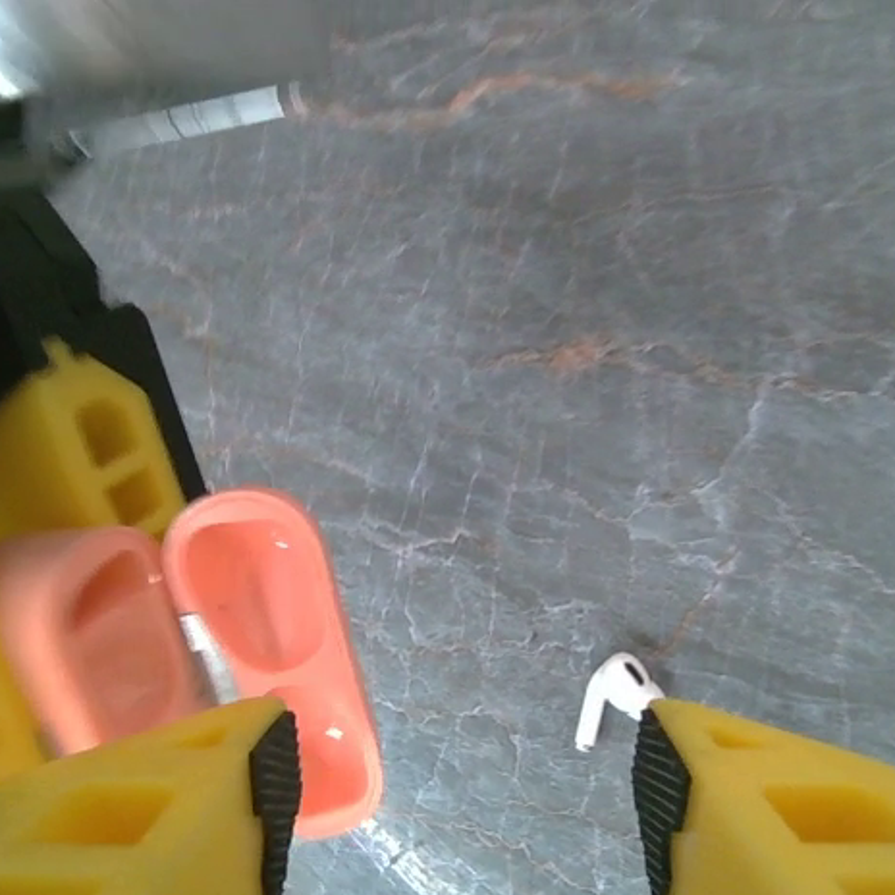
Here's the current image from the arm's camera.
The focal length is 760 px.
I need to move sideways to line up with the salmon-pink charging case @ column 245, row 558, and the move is 3.2cm to the left.
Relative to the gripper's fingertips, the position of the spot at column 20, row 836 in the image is lower.
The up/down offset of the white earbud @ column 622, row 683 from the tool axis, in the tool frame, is 8.9cm down.
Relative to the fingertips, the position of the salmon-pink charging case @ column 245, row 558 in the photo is higher.
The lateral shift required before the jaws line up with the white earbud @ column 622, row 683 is 4.7cm to the right.
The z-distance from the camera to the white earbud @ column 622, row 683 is 22.6cm.
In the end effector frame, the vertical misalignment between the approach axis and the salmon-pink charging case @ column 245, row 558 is 1.2cm up.
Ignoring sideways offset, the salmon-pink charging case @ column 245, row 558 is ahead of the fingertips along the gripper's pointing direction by 2.2cm.
